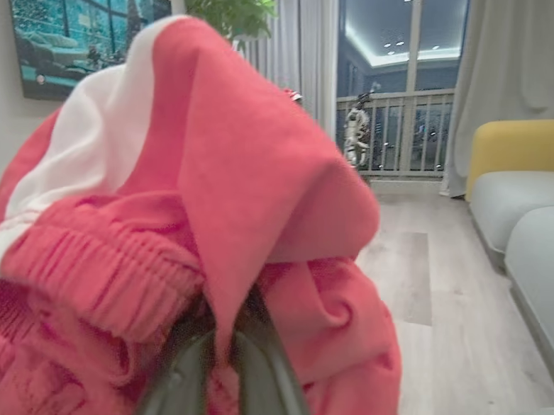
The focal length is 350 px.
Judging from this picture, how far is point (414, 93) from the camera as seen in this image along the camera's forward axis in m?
3.70

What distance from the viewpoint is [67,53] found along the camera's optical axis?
1.75 meters

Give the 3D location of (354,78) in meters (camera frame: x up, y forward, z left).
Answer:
(1.347, 3.904, -0.791)

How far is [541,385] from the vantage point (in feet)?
3.29

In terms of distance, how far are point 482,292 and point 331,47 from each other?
284.1 centimetres

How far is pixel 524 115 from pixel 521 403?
9.128ft

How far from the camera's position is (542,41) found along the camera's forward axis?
3.01 meters

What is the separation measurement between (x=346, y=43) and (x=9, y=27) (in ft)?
10.47

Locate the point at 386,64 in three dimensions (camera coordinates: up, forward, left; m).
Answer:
(1.437, 3.792, -1.078)

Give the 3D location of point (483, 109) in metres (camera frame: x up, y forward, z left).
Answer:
(0.816, 3.250, -1.701)

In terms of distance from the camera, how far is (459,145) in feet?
10.97

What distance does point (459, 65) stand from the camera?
11.359 ft

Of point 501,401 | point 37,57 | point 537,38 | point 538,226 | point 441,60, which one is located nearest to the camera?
point 501,401

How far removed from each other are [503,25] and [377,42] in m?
1.06

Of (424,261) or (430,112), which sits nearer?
(424,261)

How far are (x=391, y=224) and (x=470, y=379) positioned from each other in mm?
1614

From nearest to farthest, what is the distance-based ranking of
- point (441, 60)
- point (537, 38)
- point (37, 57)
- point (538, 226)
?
point (538, 226) < point (37, 57) < point (537, 38) < point (441, 60)

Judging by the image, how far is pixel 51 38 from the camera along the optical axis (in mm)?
1664

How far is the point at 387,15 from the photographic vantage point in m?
3.74

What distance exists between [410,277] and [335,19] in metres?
2.88

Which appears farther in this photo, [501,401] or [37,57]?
[37,57]

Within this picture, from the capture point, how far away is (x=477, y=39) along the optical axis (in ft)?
10.71

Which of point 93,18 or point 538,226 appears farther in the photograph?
point 93,18
